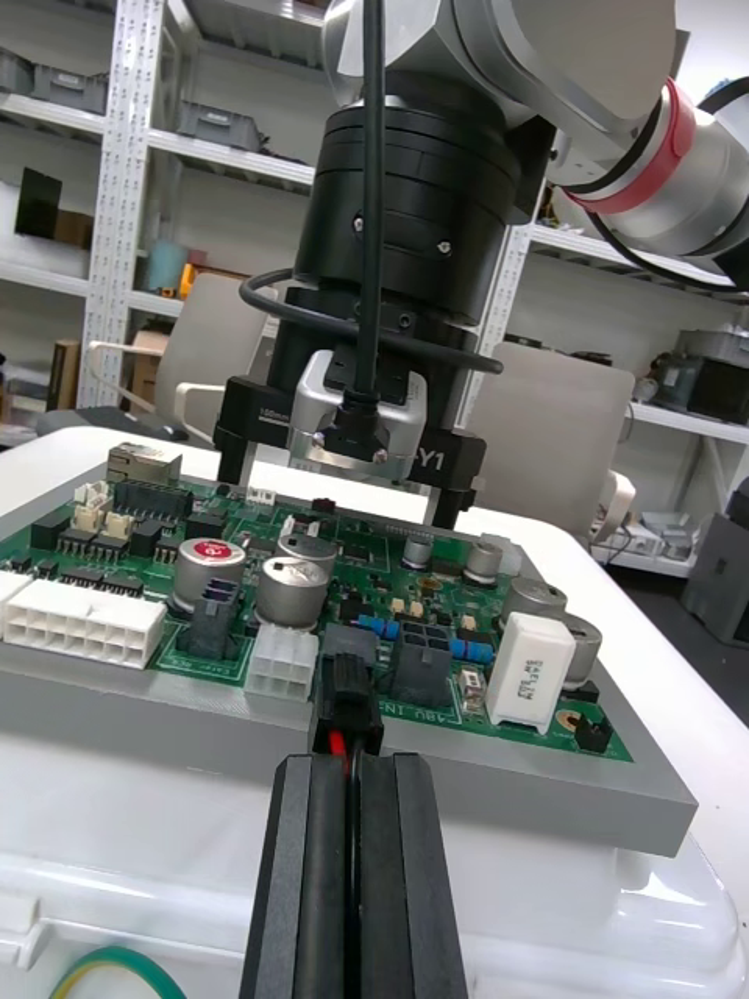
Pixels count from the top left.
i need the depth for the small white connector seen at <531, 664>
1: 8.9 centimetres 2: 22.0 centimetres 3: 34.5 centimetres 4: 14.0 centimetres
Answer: 4: 14.0 centimetres
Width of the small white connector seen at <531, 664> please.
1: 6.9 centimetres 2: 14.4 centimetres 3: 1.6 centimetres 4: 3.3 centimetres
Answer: 3: 1.6 centimetres
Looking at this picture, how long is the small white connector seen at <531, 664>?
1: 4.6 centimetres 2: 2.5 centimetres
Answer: 2: 2.5 centimetres
